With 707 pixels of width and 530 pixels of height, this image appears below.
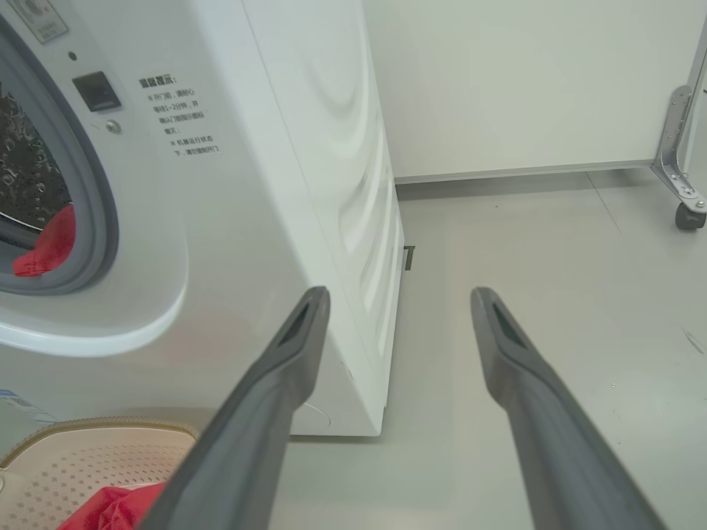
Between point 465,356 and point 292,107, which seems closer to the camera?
point 292,107

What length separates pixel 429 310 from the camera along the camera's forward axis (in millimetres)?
665

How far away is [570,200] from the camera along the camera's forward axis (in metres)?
0.819

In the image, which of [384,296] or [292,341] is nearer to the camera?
[292,341]

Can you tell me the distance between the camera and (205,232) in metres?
0.274

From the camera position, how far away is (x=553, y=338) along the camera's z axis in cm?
55.6

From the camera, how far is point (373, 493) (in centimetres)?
44.3

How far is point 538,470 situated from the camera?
0.194 feet

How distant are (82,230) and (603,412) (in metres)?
0.622

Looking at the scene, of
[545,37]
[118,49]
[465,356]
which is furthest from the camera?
[545,37]

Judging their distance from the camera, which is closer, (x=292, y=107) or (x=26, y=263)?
(x=292, y=107)

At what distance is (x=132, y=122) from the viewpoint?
0.246 meters

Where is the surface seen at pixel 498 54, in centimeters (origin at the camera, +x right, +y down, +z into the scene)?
(27.5, -40.3, 69.3)

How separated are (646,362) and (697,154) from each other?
723mm

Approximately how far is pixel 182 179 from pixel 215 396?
297 mm

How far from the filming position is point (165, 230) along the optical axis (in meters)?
0.300

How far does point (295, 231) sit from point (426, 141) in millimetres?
645

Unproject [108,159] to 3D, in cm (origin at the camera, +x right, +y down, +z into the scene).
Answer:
(-17.2, -7.4, 26.9)

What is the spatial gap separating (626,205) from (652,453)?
0.573m

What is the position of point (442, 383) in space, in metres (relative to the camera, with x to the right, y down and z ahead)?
(0.135, 0.183, 0.540)

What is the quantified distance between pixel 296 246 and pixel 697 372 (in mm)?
585

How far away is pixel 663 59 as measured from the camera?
2.079ft

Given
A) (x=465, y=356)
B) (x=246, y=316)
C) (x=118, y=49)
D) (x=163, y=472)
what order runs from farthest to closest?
1. (x=465, y=356)
2. (x=163, y=472)
3. (x=246, y=316)
4. (x=118, y=49)
